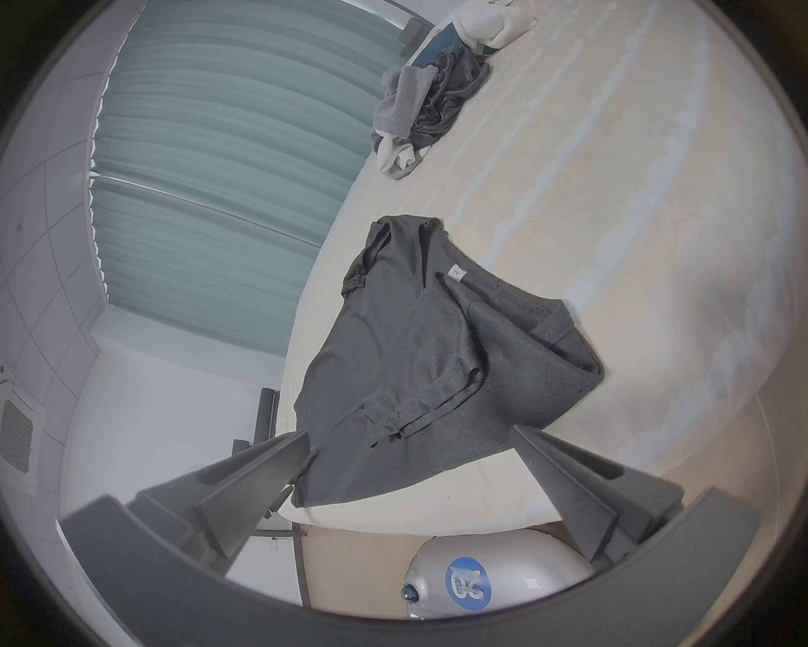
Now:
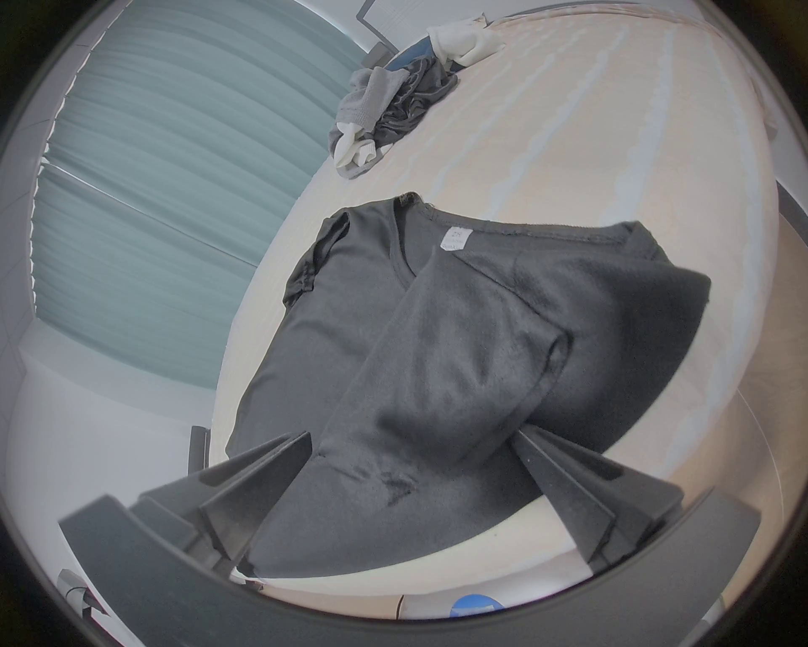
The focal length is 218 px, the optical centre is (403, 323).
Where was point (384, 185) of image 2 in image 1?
[420, 198]
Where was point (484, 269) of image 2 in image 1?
[465, 308]
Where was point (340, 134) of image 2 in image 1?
[380, 137]
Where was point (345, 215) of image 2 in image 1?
[387, 225]
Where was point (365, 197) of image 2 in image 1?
[405, 206]
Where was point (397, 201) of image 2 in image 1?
[421, 226]
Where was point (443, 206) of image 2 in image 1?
[456, 235]
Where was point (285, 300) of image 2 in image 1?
[343, 293]
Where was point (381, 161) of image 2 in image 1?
[420, 164]
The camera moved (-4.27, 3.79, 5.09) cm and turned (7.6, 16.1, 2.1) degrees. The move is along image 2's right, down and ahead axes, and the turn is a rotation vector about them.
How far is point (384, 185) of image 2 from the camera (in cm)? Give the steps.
In image 1: (420, 198)
Lens distortion: too large to triangulate
Depth by eye ≈ 26.5 cm
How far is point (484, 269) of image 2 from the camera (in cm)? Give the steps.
In image 1: (465, 308)
Lens distortion: small
Without the rotation = (465, 308) rotated by (-7.6, -16.1, -2.1) degrees = (402, 336)
Disparity in x = 402 - 484 = -82 px
Pixels from centre = 402 - 403 = -1 px
Depth = (focal length × move right - pixels from centre × move ahead) / disparity = (218 × (-4.27) - (-1) × 5.09) / (-82) = (-930.86 - (-5.09)) / (-82) = -925.77 / (-82) = 11.3 cm
